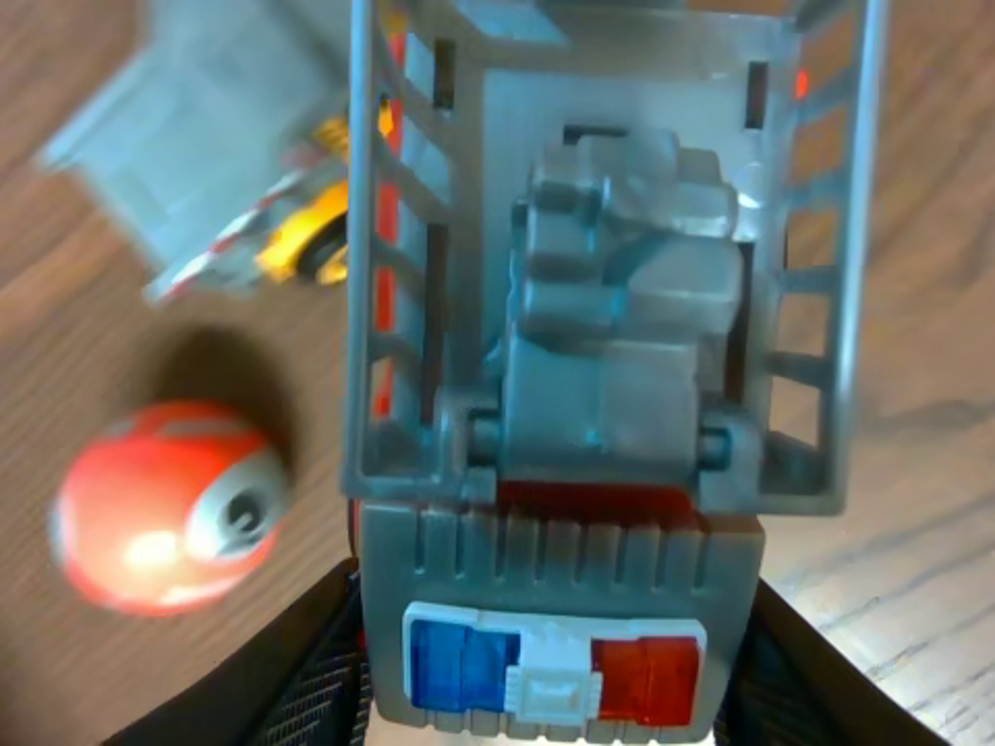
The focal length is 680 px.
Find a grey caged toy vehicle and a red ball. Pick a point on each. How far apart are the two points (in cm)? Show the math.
Grey caged toy vehicle: pixel (608, 270), depth ≈ 6.8 cm
Red ball: pixel (164, 508), depth ≈ 17.2 cm
Offset across the image ≈ 11.3 cm
Depth offset = 17.2 − 6.8 = 10.4 cm
Total distance = √(offset across the image² + depth offset²) = √(11.3² + 10.4²) = 15.4 cm
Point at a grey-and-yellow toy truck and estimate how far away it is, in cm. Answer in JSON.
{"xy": [216, 154], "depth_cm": 15.3}
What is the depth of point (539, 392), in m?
0.07
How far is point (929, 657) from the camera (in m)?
0.20
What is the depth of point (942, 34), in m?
0.19
